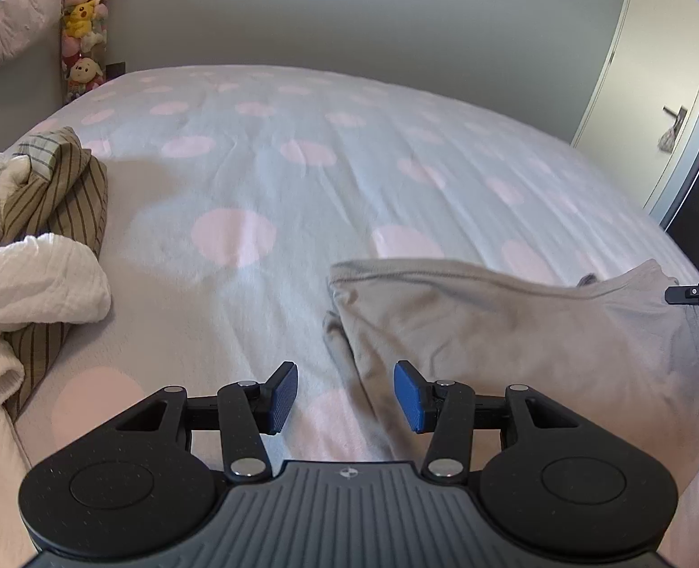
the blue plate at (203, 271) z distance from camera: Not in frame
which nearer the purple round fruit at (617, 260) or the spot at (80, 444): Not visible
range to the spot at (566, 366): 21.8 cm
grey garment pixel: (503, 321)
